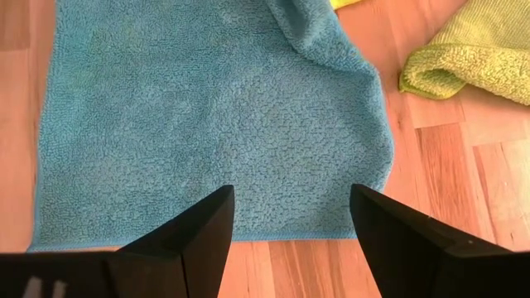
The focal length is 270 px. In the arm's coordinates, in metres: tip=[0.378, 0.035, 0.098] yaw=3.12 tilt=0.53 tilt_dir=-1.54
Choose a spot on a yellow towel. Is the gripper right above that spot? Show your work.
Yellow towel: at (475, 55)
Where the gripper would land: (288, 196)
Error right in the image ≈ 0.134 m
Error up in the image ≈ 0.099 m
Image right, in the arm's axes = (cos(yaw), sin(yaw)) = (cos(3.12), sin(3.12)) = (-1.000, 0.022)
Image up, in the arm's axes = (-sin(yaw), cos(yaw)) = (-0.022, -1.000)
Move = error right × image right + error up × image up = 0.134 × (-1.000, 0.022) + 0.099 × (-0.022, -1.000) = (-0.136, -0.096) m
Goal = tip + move = (0.378, 0.035) + (-0.136, -0.096) = (0.242, -0.061) m
Length of the move = √((-0.136)² + (-0.096)²) = 0.166 m
Lined up (within 0.02 m)? 0.166 ≥ 0.02, so no
